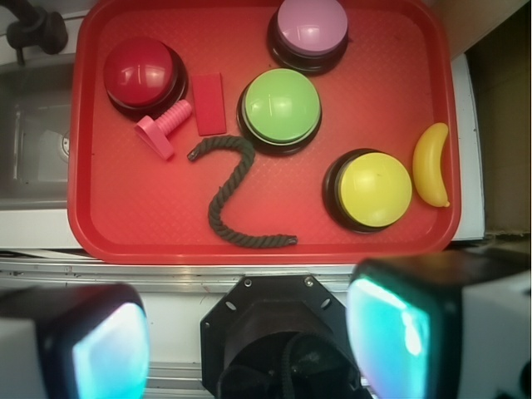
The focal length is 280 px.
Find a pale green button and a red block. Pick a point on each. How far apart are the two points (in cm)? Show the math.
Pale green button: at (283, 105), depth ≈ 25.2 cm
Red block: at (210, 103), depth ≈ 27.7 cm
Difference in the image plane ≈ 7.2 cm
Depth difference = 27.7 - 25.2 = 2.5 cm
Straight-line distance = √(difference in the image plane² + depth difference²) = √(7.2² + 2.5²) = 7.6 cm
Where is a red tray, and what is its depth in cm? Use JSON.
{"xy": [108, 224], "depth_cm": 27.9}
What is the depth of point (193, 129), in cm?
28.4
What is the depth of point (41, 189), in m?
0.280
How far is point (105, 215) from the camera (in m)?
0.279
